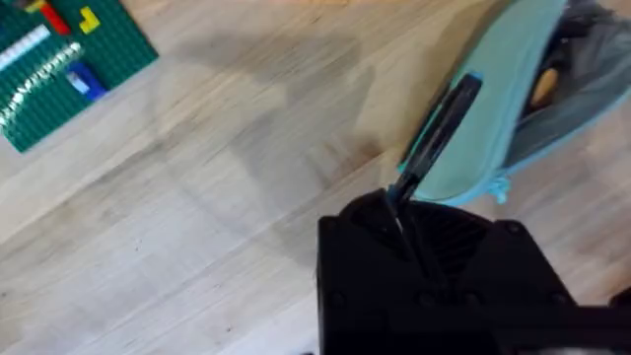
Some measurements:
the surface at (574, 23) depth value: 337 mm
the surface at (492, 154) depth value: 291 mm
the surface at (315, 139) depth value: 369 mm
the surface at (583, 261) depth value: 431 mm
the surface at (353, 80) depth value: 360 mm
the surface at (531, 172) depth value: 400 mm
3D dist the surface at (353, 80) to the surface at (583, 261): 353 mm
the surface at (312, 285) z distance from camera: 402 mm
